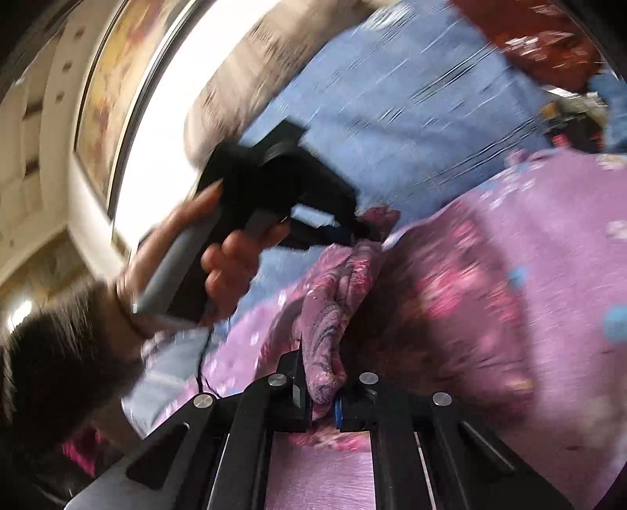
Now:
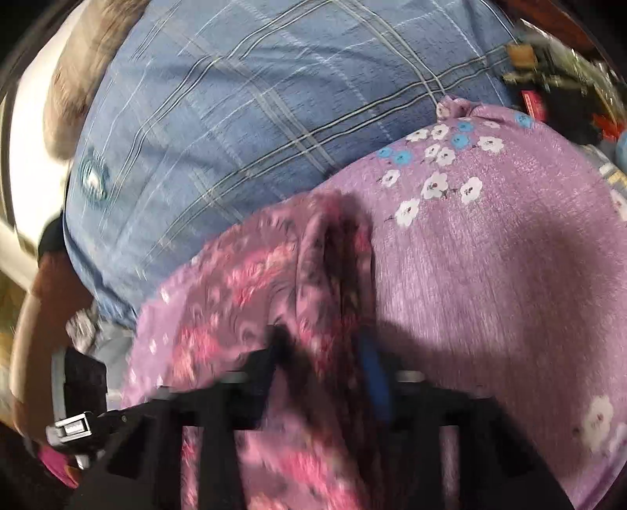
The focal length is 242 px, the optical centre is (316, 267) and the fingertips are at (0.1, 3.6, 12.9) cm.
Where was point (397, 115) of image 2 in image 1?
[487, 164]
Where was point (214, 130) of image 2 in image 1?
[370, 165]
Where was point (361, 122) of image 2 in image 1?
[467, 168]
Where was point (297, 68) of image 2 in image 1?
[425, 132]
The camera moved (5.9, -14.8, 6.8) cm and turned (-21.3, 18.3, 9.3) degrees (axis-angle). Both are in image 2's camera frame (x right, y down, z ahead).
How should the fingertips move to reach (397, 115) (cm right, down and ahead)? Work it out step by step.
Match in image 1: (487, 164)
Lens distortion: too large to triangulate
Depth: about 19.2 cm
Right of the camera: about 7.9 cm
Down from the camera: about -14.8 cm
From the fingertips = (right, down, depth) - fingertips = (7.9, -14.8, 19.2) - (0.1, 3.6, 12.9) = (7.8, -18.4, 6.3) cm
Would the fingertips close on that exact spot? no
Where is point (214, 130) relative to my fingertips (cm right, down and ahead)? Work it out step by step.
Match in image 1: (370, 165)
Lens distortion: too large to triangulate
Depth: about 22.8 cm
Right of the camera: about -11.8 cm
Down from the camera: about -15.8 cm
From the fingertips = (right, down, depth) - fingertips = (-11.8, -15.8, 22.8) - (0.1, 3.6, 12.9) = (-11.9, -19.4, 9.9) cm
Would the fingertips close on that exact spot? no
